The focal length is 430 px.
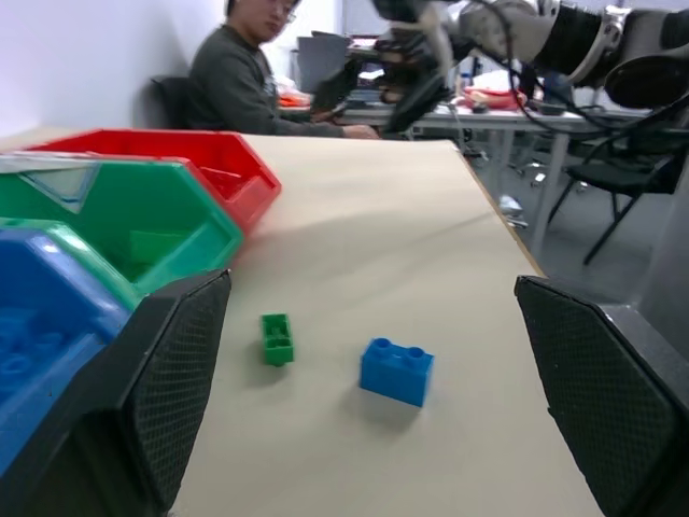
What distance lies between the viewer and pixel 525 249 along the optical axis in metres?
0.358

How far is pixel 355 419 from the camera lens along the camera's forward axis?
192 mm

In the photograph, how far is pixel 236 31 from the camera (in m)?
1.165

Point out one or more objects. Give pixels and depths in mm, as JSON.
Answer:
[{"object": "seated person", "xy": [245, 80], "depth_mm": 1138}]

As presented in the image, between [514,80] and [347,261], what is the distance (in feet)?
0.865

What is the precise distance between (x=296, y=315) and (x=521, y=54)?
32.2 centimetres

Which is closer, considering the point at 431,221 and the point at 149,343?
the point at 149,343

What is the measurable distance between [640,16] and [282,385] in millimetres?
423

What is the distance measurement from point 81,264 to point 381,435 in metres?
0.146

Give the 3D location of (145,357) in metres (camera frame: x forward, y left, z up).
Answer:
(0.061, 0.029, -0.014)

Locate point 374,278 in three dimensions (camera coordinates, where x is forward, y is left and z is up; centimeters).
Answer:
(31.0, -2.3, -1.3)

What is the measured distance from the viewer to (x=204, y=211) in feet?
0.949

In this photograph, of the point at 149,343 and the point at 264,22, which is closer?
the point at 149,343

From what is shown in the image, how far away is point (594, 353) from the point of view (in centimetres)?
7.1

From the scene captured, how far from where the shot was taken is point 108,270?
0.589ft

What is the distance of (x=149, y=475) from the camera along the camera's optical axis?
6.1 cm

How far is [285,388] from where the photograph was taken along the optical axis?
0.208 m

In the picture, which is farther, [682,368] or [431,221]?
[431,221]
